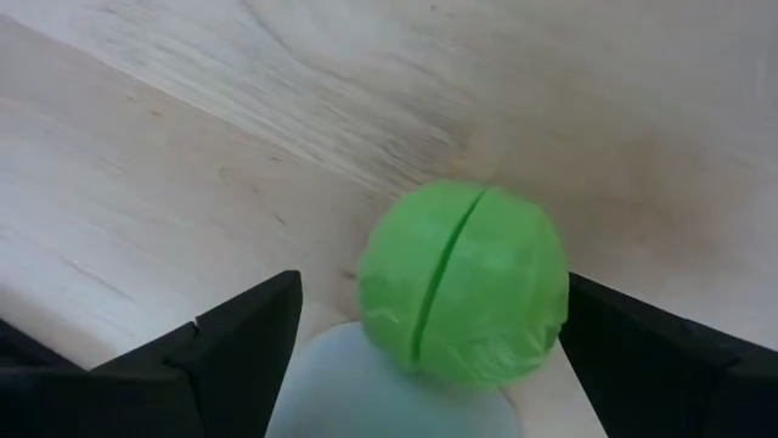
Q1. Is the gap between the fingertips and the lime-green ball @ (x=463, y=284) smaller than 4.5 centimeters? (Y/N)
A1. Y

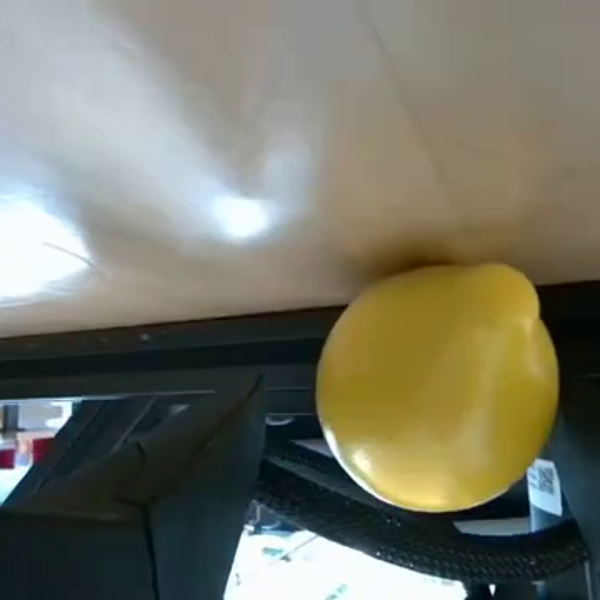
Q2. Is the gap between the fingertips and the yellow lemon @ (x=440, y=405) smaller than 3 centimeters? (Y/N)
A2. Y

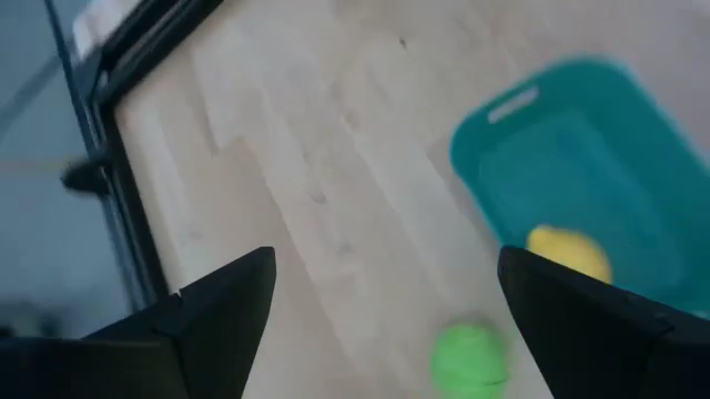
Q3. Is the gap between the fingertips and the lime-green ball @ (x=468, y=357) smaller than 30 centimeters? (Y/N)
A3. Y

